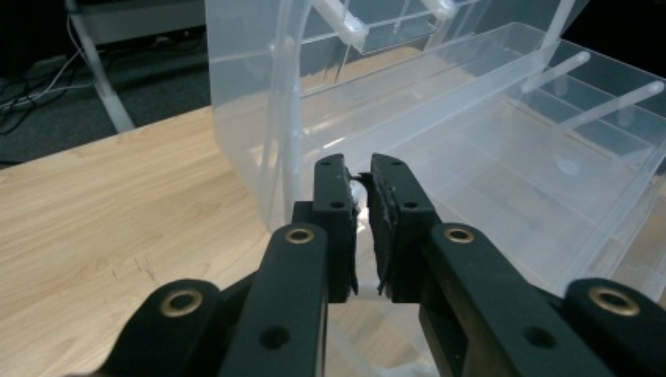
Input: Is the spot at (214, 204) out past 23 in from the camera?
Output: No.
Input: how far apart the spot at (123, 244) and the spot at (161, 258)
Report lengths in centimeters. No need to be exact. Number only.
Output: 4
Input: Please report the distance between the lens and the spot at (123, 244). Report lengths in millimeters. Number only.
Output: 337
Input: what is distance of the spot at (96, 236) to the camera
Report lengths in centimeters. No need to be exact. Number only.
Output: 34
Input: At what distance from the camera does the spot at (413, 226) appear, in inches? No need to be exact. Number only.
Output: 3
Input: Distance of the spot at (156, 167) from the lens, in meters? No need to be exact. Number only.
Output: 0.41
